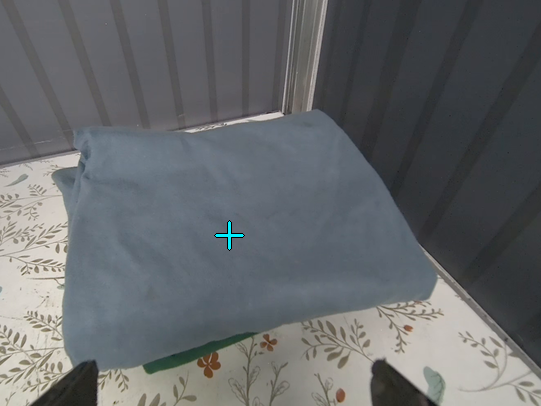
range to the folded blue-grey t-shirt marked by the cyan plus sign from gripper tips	112 millimetres
